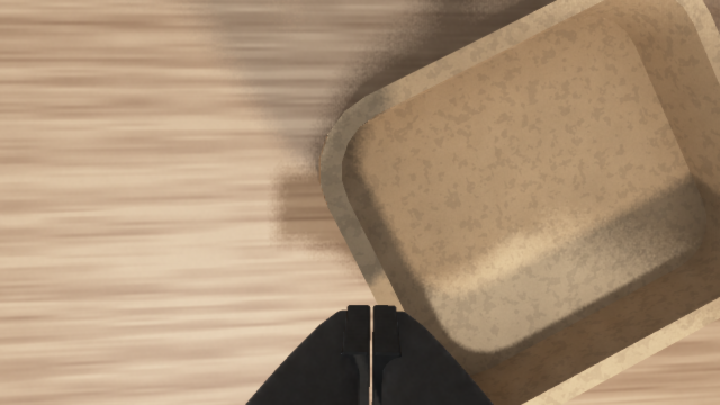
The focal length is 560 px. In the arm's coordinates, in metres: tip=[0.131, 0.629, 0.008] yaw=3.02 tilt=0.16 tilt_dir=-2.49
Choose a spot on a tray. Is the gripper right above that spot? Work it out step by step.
Tray: pixel (543, 194)
Spot straight below the gripper: (355, 292)
Gap right in the image ≈ 0.074 m
Gap up in the image ≈ 0.038 m
Image right, in the arm's axes = (cos(yaw), sin(yaw)) = (cos(3.02), sin(3.02)) = (-0.993, 0.121)
Image up, in the arm's axes = (-sin(yaw), cos(yaw)) = (-0.121, -0.993)
Move = gap right · image right + gap up · image up = 0.074 · (-0.993, 0.121) + 0.038 · (-0.121, -0.993) = (-0.078, -0.029) m
New position = tip + move = (0.131, 0.629) + (-0.078, -0.029) = (0.053, 0.600) m
Distance to move = √((-0.078)² + (-0.029)²) = 0.083 m
Lined up (within 0.02 m)? 0.083 ≥ 0.02, so no
